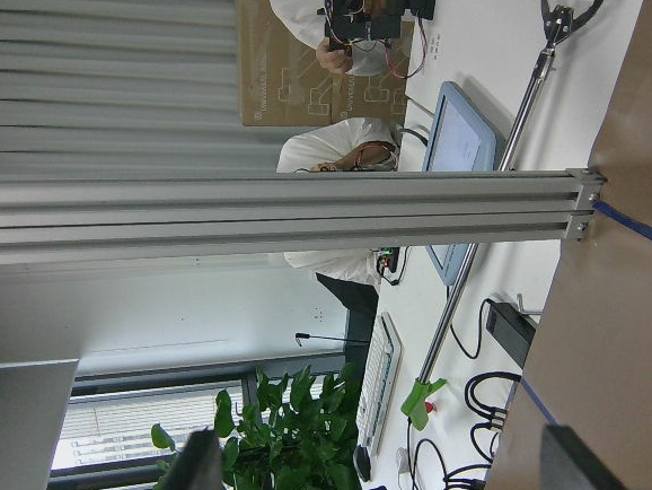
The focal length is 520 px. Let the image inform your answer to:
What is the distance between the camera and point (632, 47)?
438 mm

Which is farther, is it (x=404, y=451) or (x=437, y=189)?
(x=404, y=451)

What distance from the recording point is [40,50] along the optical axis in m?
2.892

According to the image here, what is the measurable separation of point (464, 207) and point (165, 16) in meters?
2.954

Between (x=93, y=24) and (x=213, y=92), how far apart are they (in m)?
0.716

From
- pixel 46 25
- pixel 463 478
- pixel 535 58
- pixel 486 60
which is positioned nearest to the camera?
pixel 535 58

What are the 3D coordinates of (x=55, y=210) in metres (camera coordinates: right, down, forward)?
(-0.195, -0.025, 0.383)

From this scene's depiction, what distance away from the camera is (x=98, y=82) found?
3.010 m

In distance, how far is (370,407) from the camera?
1.363 m

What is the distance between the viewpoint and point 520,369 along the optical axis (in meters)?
0.743

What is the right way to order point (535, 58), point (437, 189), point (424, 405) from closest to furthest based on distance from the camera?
point (437, 189), point (535, 58), point (424, 405)

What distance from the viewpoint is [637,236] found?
1.449 ft

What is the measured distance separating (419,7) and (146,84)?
96.41 inches

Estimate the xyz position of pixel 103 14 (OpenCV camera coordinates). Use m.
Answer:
(-1.203, -1.248, 2.867)

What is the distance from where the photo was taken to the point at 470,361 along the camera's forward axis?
0.891 meters

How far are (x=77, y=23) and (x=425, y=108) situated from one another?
8.437 ft

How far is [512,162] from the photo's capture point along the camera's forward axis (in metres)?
0.701

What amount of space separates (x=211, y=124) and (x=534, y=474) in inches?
117.01

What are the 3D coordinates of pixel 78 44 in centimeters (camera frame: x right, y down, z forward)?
(-136.0, -110.1, 291.8)

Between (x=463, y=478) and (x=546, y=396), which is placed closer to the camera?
(x=546, y=396)

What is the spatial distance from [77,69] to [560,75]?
2.958 metres

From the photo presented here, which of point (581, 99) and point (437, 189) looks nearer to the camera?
point (437, 189)

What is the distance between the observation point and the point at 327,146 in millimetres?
1441
